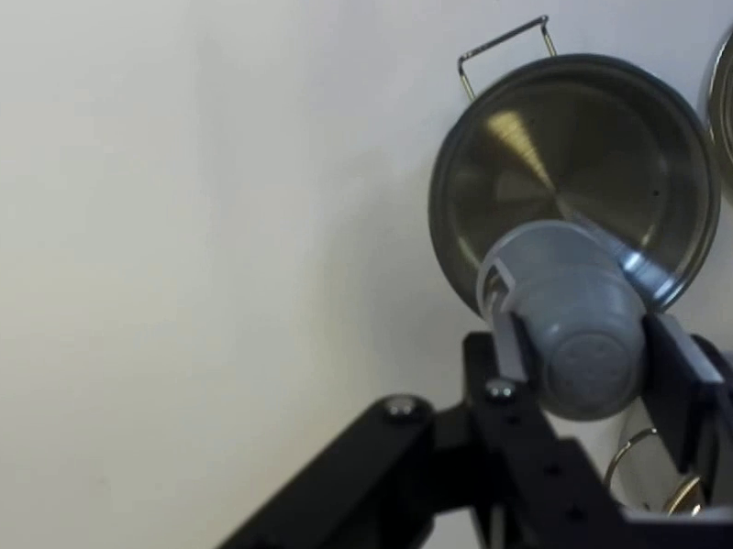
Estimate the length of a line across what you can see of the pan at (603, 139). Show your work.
Real span ≈ 9.6 cm
Edges: (435, 163), (713, 162)
Apparent span = sqrt((713 - 435)^2 + (163 - 162)^2) = 278 px
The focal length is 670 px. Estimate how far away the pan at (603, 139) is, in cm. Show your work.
Depth = focal length * real span / apparent span = 670 * 9.6 / 278 = 23.1 cm
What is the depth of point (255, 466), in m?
0.295
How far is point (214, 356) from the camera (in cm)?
28.1
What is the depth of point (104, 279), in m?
0.273
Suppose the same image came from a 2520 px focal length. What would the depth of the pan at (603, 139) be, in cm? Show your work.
Depth = focal length * real span / apparent span = 2520 * 9.6 / 278 = 87.0 cm
